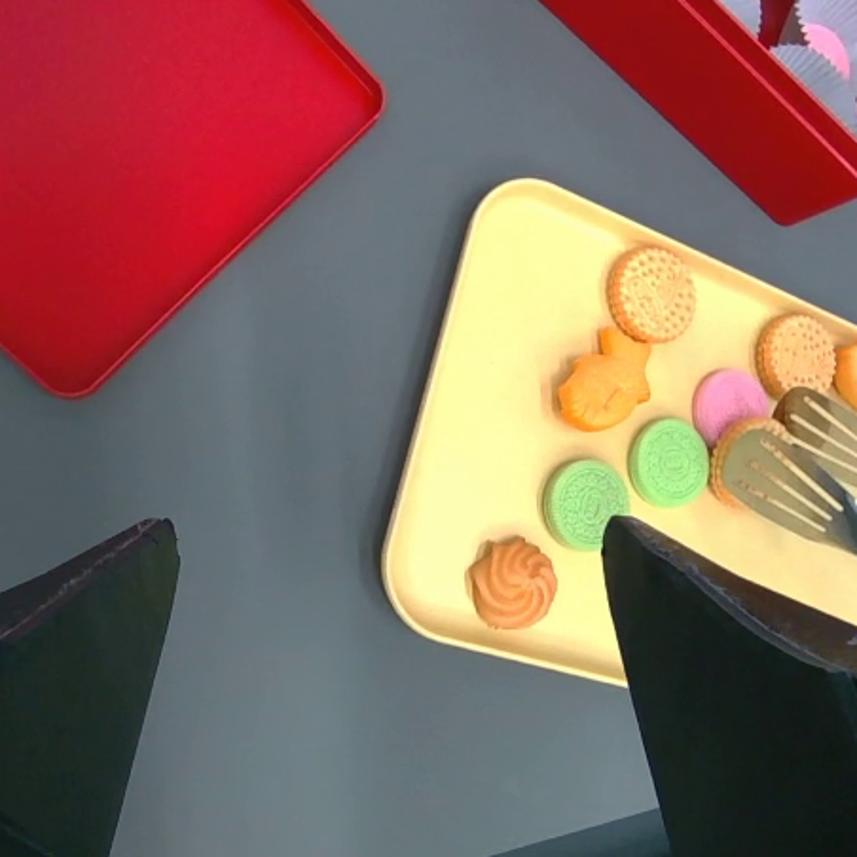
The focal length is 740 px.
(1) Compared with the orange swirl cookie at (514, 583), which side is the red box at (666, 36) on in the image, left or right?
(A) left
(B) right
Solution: B
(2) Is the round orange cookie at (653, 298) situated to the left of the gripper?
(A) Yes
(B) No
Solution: B
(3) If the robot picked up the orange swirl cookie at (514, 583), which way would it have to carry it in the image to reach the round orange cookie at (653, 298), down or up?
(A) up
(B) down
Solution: A
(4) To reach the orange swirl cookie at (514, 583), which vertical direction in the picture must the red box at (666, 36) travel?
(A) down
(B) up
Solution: A
